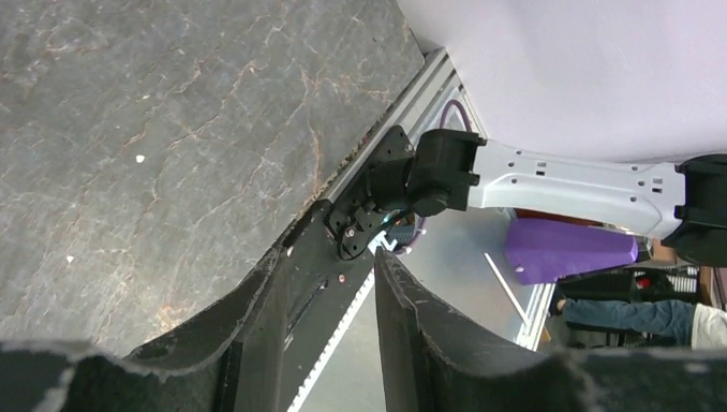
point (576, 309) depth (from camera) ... 115 inches
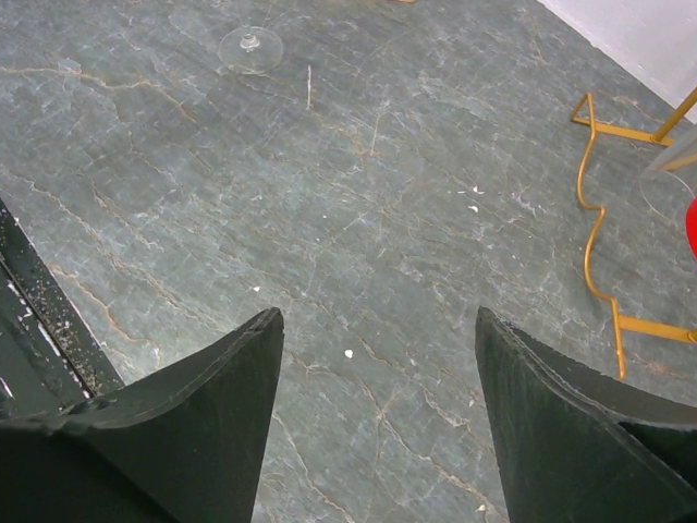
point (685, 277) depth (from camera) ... 18 inches
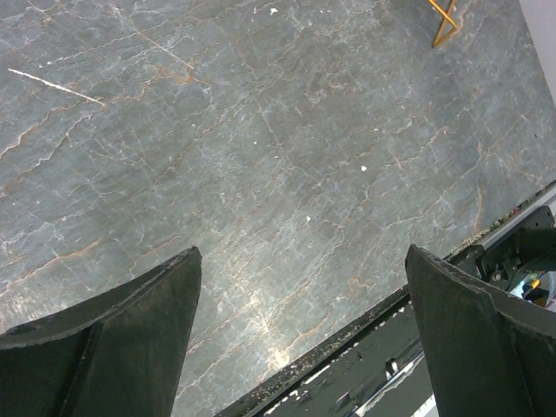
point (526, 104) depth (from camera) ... 23 inches
